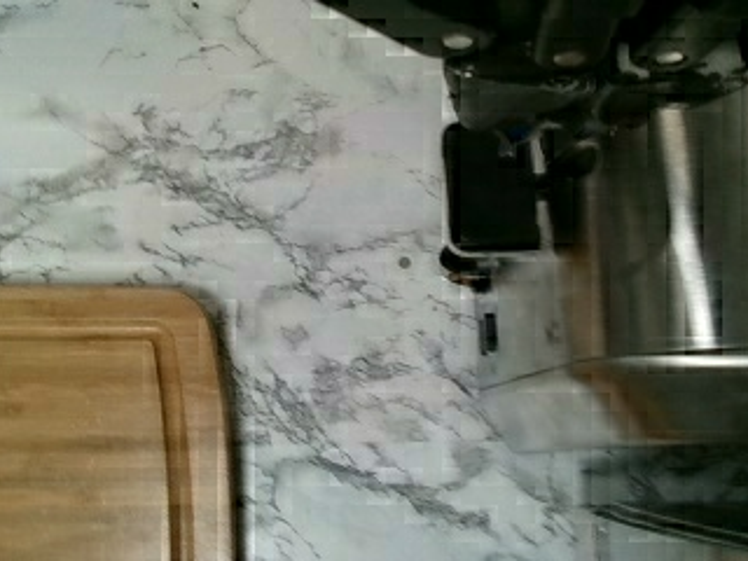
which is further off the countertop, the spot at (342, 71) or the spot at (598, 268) The spot at (598, 268).
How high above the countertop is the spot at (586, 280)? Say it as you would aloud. Fifteen centimetres.
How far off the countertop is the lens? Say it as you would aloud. Thirty-five centimetres.
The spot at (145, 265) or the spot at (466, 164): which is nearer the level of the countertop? The spot at (145, 265).
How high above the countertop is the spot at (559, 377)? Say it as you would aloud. Fourteen centimetres.
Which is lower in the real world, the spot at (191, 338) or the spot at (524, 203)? The spot at (191, 338).
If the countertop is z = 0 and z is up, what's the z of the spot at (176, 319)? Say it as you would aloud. Two centimetres.
